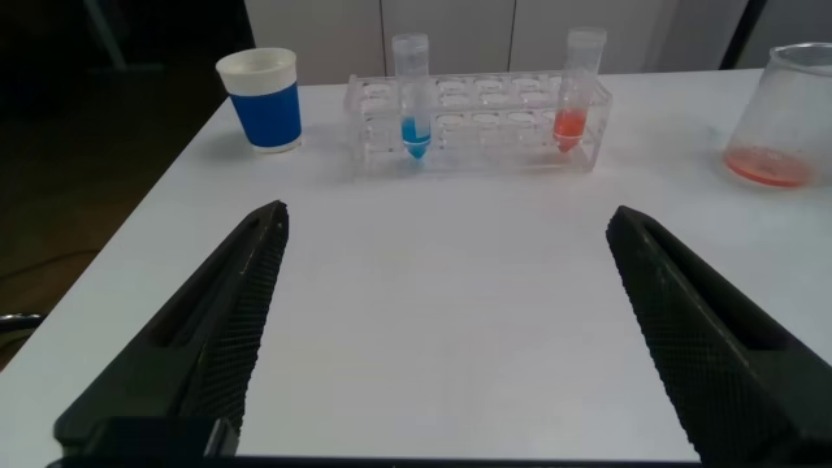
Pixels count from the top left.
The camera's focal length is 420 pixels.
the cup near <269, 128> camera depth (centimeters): 44
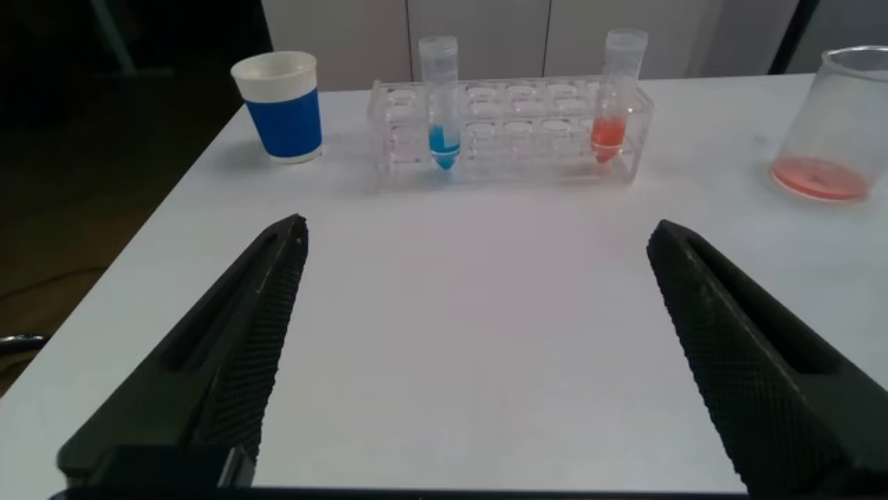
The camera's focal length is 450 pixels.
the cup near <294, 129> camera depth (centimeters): 44
